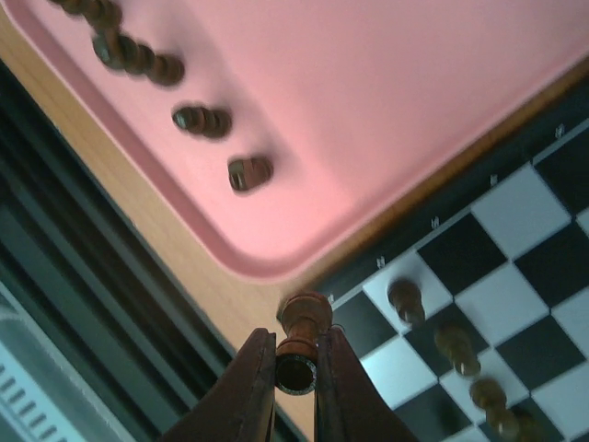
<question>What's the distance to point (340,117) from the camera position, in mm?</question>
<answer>I'd say 180 millimetres.</answer>
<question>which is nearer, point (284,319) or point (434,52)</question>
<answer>It looks like point (284,319) is nearer.</answer>
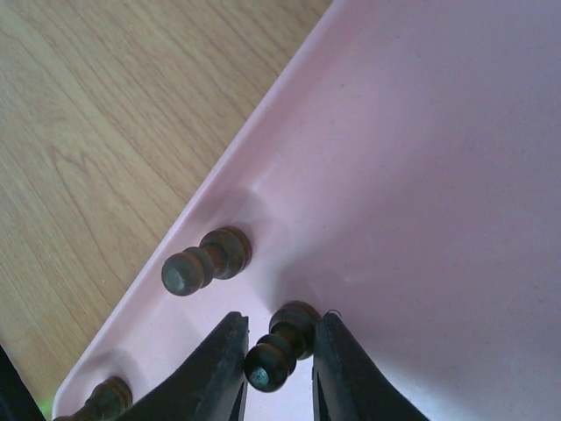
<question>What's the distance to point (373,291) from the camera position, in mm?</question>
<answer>I'd say 93 millimetres.</answer>
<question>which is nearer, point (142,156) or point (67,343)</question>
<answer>It looks like point (142,156) is nearer.</answer>
